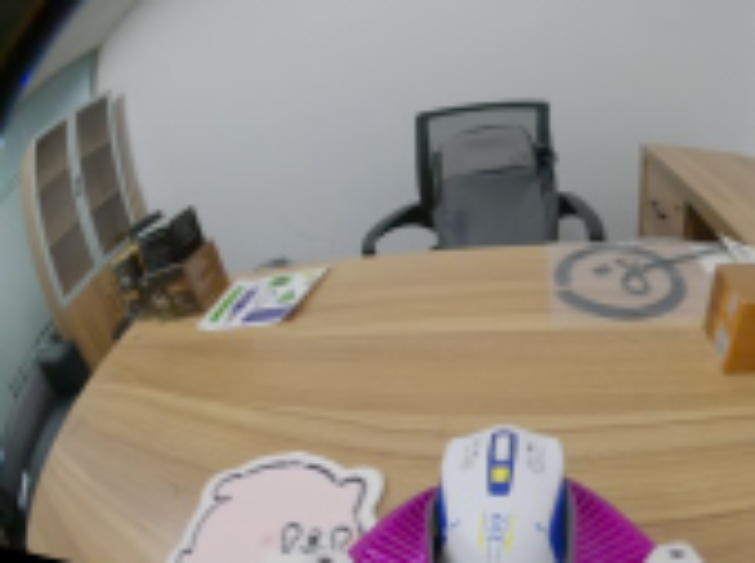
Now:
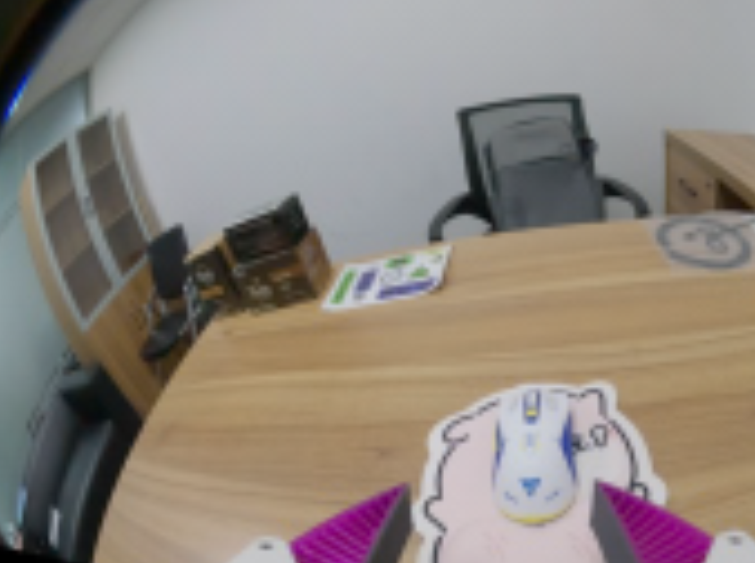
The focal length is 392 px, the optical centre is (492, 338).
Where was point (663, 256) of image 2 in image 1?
[551, 297]
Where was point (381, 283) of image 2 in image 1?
[254, 305]
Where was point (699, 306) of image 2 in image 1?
[565, 374]
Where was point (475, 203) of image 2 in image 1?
[424, 213]
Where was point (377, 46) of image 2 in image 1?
[352, 45]
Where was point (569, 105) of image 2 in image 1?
[536, 112]
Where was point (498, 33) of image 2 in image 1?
[474, 34]
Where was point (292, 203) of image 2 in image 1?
[187, 216]
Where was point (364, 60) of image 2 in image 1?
[338, 58]
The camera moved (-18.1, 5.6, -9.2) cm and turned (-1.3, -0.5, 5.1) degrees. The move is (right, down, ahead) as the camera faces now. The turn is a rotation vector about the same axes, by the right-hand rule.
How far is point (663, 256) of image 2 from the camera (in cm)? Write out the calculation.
Same point in image 1: (551, 297)
Lens distortion: too large to triangulate
Estimated depth ~ 51.8 cm
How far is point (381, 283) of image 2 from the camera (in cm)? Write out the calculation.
Same point in image 1: (254, 305)
Lens distortion: too large to triangulate
Estimated depth ~ 60.0 cm
